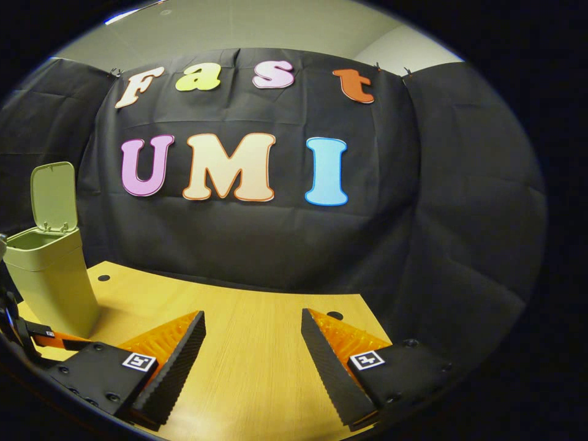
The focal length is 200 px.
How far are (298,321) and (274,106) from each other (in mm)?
898

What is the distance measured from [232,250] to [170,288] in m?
0.291

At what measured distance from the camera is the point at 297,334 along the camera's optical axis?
0.454 metres

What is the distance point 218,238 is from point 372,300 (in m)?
0.792

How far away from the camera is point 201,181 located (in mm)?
710

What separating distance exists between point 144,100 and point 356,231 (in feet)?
4.091

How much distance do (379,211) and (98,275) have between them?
3.926 ft

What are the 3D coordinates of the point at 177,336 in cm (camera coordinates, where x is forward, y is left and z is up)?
(8.4, 6.4, -7.7)

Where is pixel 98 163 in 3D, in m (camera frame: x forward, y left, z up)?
(0.650, 0.999, 0.398)

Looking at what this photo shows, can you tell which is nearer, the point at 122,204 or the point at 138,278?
the point at 138,278

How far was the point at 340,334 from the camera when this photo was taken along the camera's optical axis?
0.335 ft

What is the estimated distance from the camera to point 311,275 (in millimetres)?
803

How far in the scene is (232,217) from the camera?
729 millimetres

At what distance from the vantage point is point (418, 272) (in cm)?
78.7

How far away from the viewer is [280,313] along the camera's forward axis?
54.8 centimetres

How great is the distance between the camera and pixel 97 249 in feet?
2.243

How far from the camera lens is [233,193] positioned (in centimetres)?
72.7

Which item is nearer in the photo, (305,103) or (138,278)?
(138,278)

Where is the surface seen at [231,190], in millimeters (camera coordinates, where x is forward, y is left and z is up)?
(727, 228, 131)

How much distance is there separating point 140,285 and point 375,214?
3.150ft
